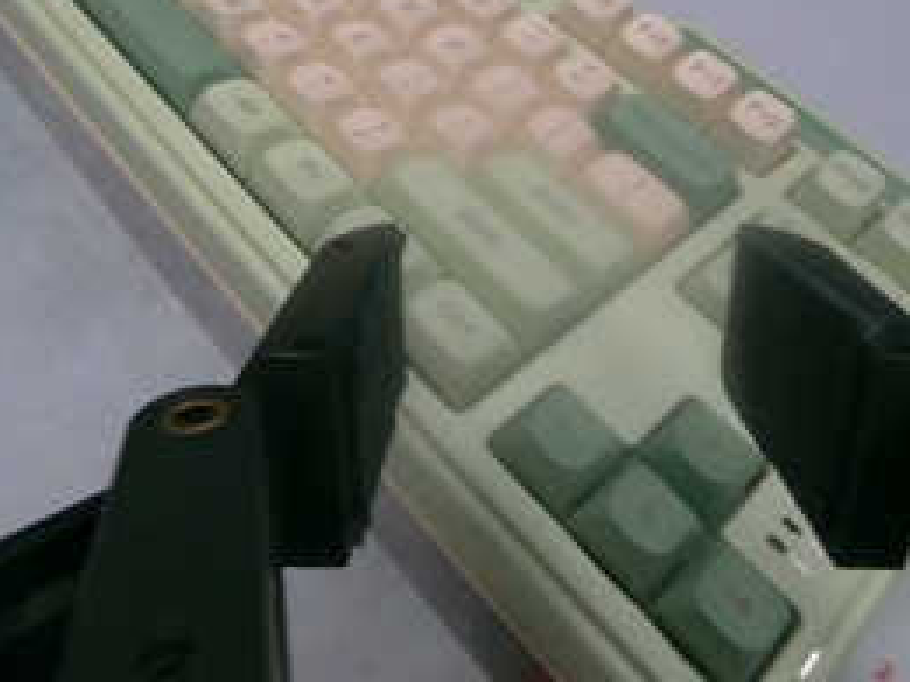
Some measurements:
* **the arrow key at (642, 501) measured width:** 0.7 in.
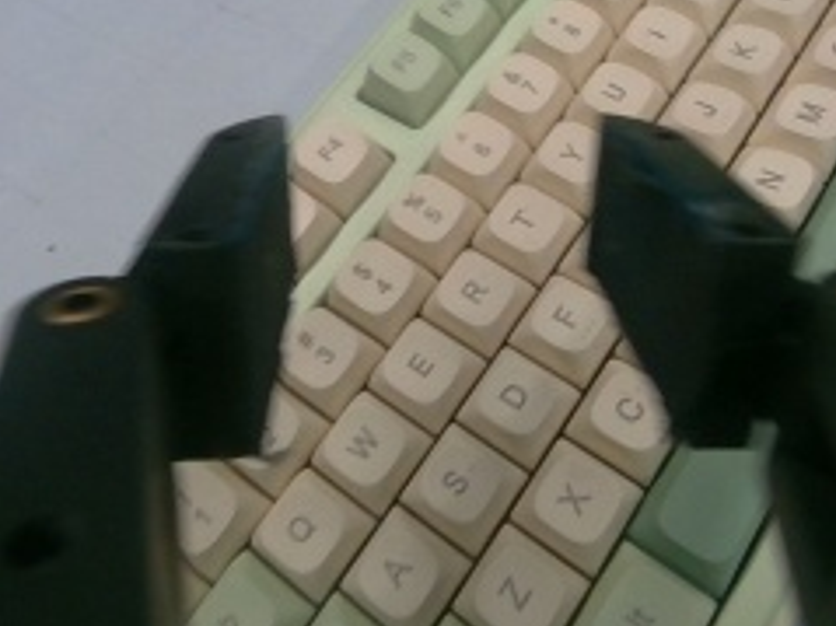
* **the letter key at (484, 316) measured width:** 0.6 in.
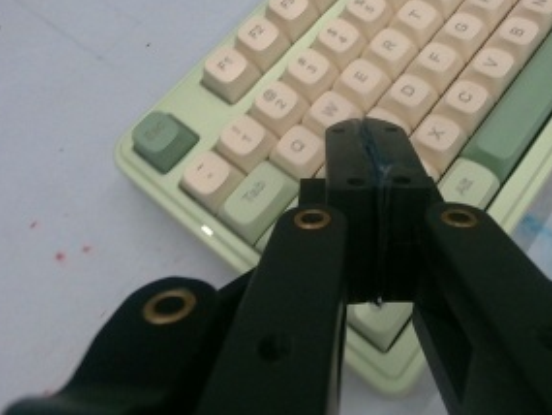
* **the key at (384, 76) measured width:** 0.6 in.
